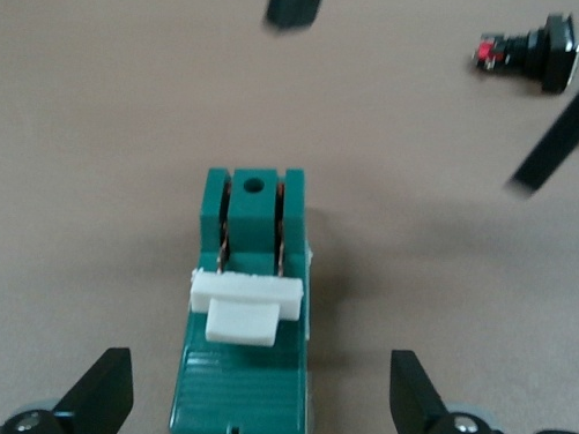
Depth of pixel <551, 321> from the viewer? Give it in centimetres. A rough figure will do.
19 cm
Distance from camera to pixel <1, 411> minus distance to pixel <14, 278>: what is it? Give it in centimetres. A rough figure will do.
-4 cm
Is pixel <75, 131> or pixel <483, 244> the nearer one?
Pixel <483, 244>
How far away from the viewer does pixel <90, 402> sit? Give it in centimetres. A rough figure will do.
12 cm
